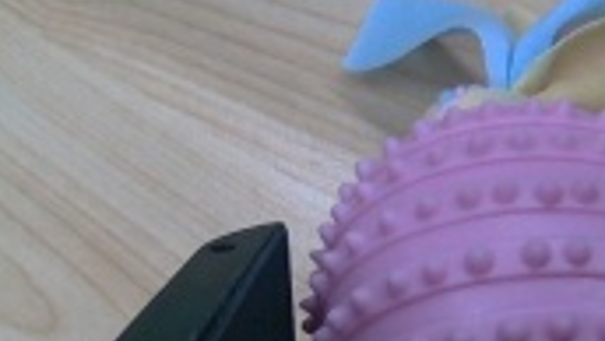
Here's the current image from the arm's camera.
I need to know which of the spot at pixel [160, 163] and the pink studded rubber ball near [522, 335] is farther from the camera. the spot at pixel [160, 163]
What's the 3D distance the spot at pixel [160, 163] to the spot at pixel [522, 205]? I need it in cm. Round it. 10 centimetres
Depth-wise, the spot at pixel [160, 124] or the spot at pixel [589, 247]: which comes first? the spot at pixel [589, 247]
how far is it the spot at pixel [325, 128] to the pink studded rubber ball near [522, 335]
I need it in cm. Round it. 9 centimetres
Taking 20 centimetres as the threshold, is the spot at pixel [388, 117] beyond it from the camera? nope
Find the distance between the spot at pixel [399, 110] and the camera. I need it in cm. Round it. 16 centimetres
